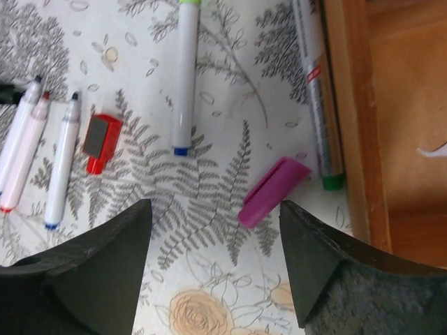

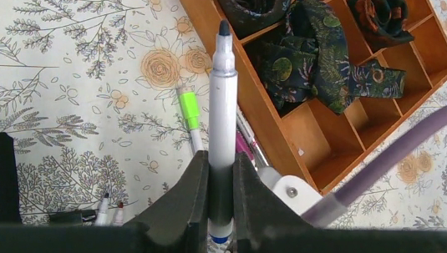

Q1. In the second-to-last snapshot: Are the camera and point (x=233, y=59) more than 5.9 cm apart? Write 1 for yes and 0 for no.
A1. 1

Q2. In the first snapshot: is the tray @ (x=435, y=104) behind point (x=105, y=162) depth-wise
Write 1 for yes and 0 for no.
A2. 0

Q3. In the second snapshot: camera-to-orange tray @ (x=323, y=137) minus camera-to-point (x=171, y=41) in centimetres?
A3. 6.9

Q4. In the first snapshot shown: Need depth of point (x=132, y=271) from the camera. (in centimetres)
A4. 11.5

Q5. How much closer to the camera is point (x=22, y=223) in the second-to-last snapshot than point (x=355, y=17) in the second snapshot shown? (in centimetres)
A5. 22.0

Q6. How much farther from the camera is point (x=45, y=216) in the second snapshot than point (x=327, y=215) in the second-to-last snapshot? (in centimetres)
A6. 13.6

